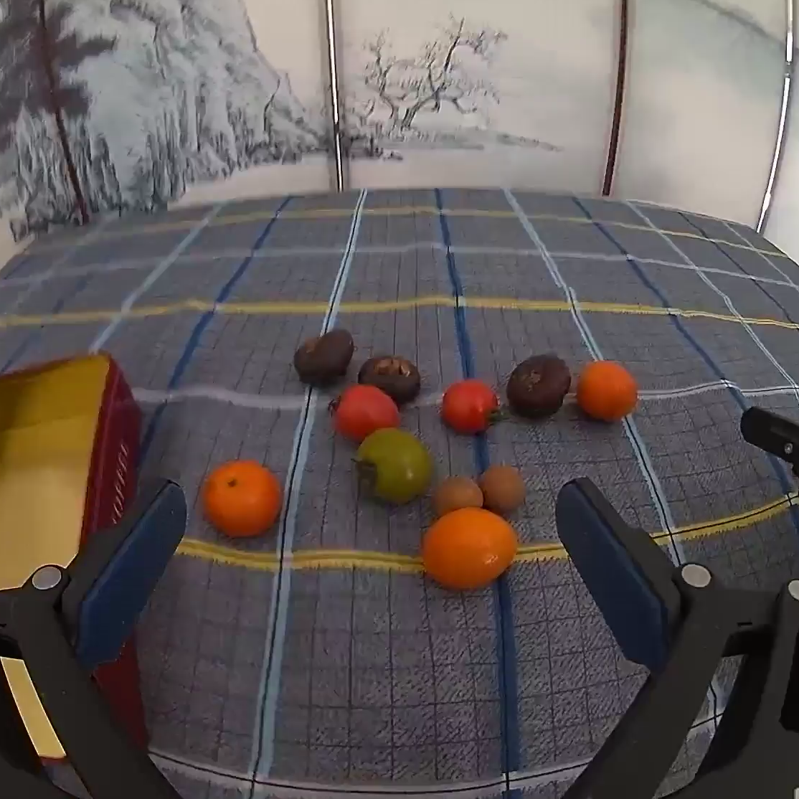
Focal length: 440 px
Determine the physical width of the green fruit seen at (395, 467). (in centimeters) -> 4.0
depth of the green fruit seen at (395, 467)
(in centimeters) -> 21.3
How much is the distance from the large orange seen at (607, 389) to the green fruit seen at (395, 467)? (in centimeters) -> 13.5
